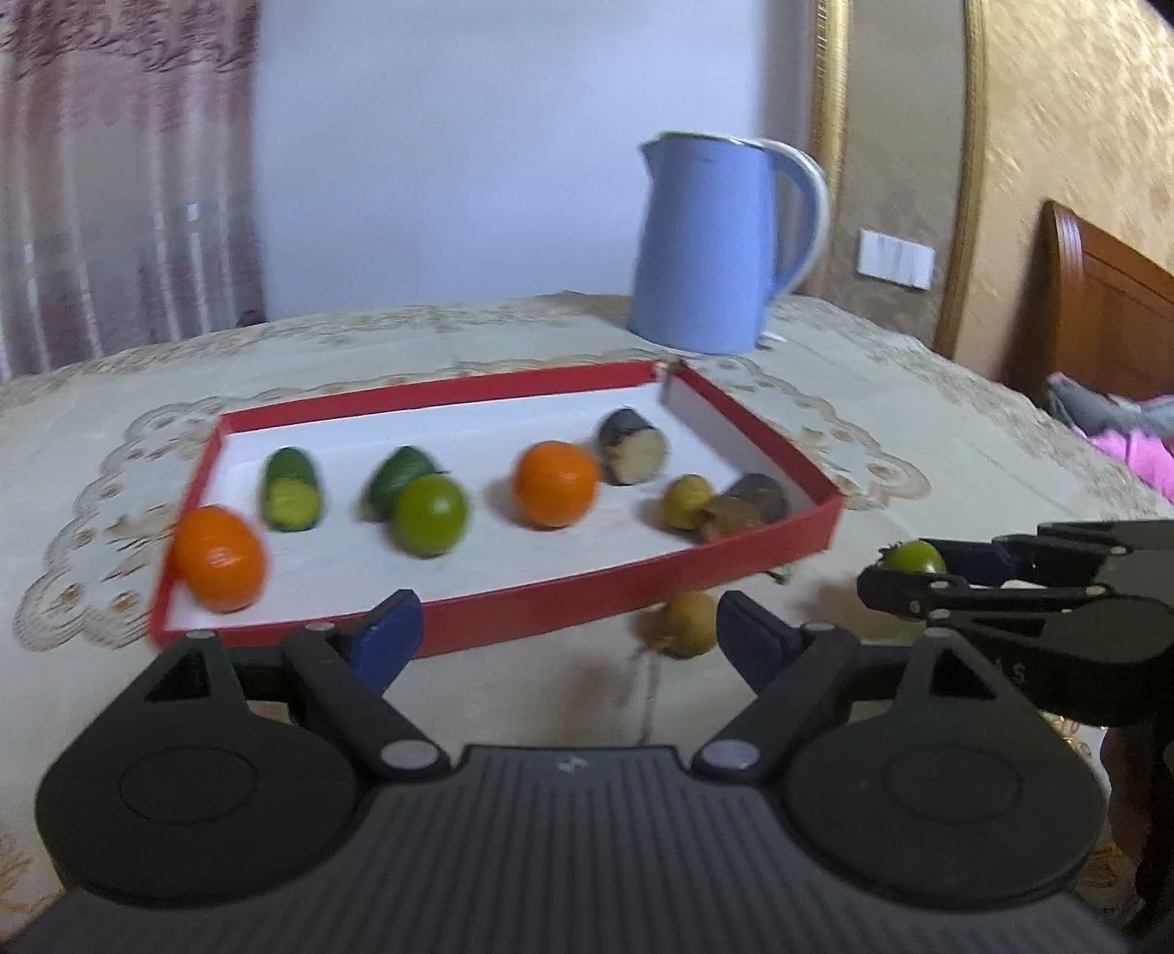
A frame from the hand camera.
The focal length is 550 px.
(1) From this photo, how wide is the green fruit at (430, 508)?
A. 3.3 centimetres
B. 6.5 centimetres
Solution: A
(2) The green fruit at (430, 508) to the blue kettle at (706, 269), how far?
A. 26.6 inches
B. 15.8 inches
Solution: B
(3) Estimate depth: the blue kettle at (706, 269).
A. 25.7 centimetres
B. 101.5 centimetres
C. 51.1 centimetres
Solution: C
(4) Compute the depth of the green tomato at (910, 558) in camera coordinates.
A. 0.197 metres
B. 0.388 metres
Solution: A
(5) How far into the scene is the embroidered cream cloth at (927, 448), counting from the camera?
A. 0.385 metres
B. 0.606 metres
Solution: A
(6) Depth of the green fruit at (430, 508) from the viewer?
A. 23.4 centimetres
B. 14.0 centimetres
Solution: A
